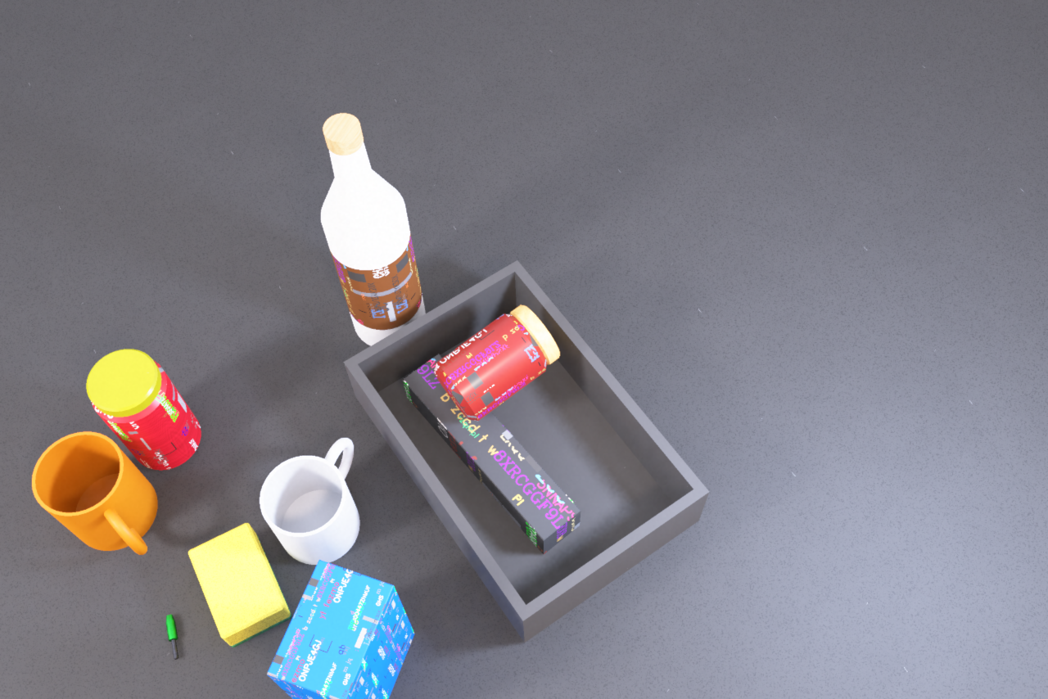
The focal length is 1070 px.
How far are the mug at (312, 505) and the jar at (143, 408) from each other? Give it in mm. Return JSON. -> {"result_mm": 182}
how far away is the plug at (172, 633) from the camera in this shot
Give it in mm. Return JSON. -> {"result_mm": 959}
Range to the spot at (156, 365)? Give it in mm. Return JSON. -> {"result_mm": 968}
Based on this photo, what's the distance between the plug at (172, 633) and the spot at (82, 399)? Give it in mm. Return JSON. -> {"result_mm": 274}
